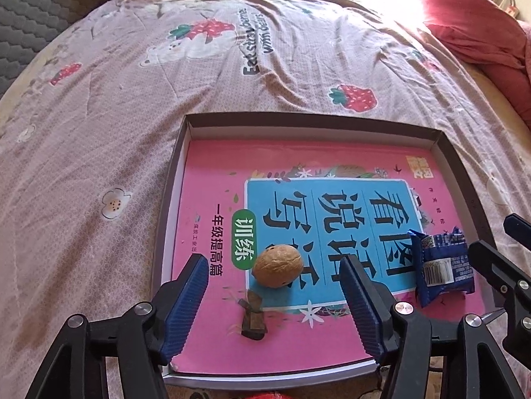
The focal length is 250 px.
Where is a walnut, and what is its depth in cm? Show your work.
Position in the image: (279, 265)
Endpoints: (258, 281), (297, 251)
Size in the image = √((297 − 258)² + (281 − 251)²) = 49 px
Physical size ≈ 3.4 cm
Depth = focal length × physical size ÷ size in the image = 250 × 3.4 ÷ 49 = 17.3 cm
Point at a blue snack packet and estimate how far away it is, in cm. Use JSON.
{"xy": [443, 269], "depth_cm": 16.6}
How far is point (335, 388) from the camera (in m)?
0.139
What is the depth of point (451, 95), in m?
0.357
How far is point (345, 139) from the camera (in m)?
0.262
